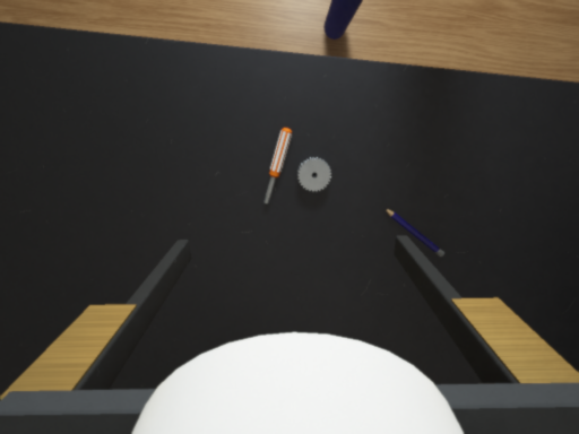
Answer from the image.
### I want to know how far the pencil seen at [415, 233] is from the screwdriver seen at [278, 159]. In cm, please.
About 24.1 cm.

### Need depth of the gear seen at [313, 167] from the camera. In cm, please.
About 44.1 cm.

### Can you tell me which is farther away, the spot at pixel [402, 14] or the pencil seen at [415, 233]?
The spot at pixel [402, 14].

